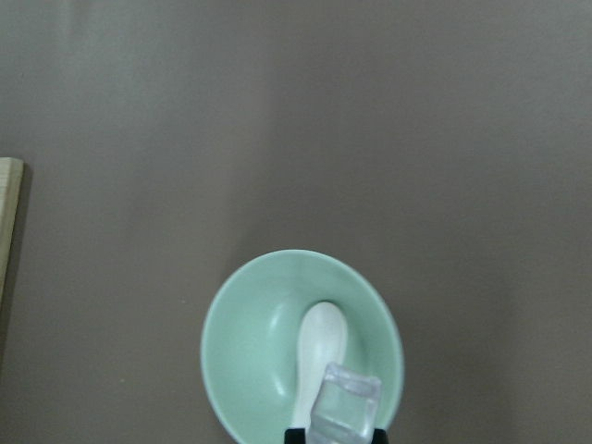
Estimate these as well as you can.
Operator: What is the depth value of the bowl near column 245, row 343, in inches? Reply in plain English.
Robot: The bowl near column 245, row 343 has a depth from the camera of 12 in.
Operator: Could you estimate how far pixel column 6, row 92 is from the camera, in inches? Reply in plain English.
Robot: The distance from the camera to pixel column 6, row 92 is 19 in.
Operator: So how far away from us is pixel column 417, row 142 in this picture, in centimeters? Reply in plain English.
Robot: The estimated depth of pixel column 417, row 142 from the camera is 32 cm.
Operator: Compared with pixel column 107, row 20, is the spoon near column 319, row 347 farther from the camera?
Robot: No
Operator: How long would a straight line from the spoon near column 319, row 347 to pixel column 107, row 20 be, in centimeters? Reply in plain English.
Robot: The distance from the spoon near column 319, row 347 to pixel column 107, row 20 is 40 cm.
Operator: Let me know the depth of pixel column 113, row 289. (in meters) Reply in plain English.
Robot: Pixel column 113, row 289 is at a depth of 0.40 m.
